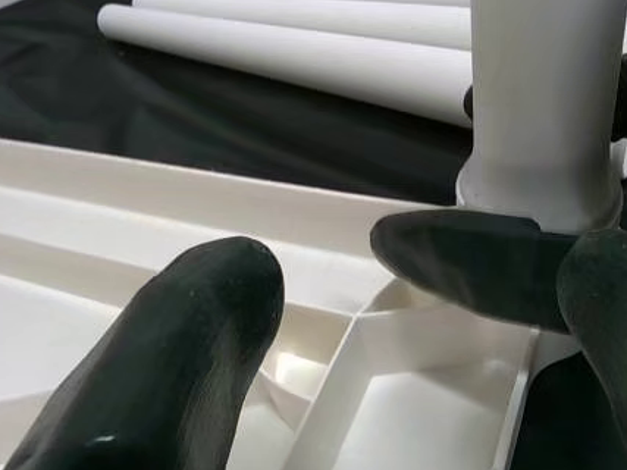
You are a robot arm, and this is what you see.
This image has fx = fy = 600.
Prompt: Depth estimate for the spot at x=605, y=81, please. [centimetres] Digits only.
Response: 11.9

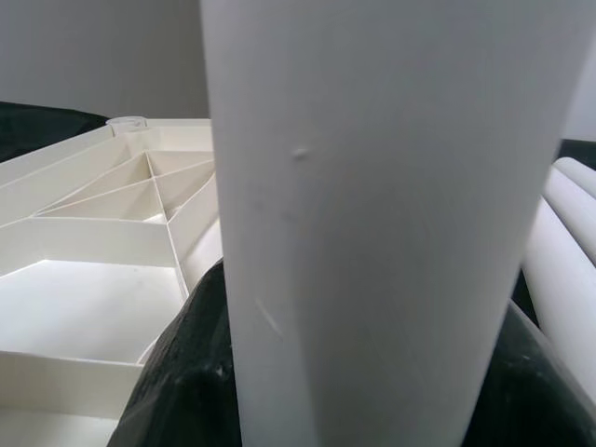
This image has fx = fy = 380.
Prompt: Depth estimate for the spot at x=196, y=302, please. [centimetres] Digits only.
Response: 6.6

